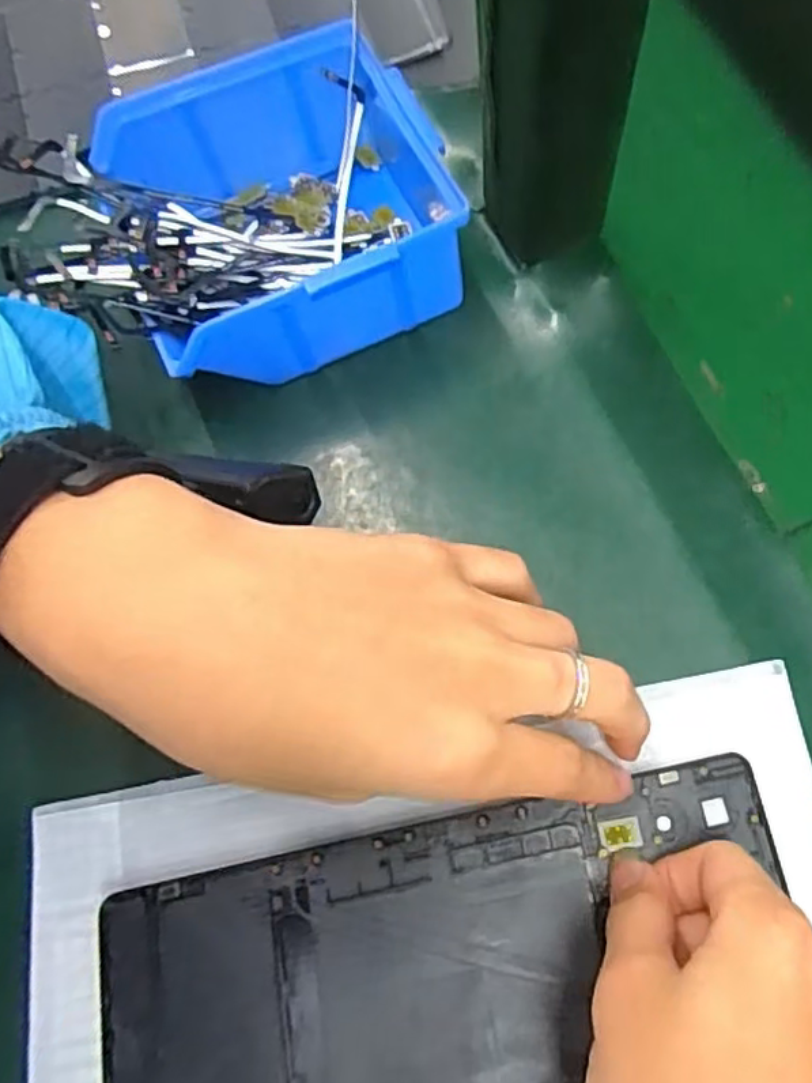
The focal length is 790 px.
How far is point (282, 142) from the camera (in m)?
0.316
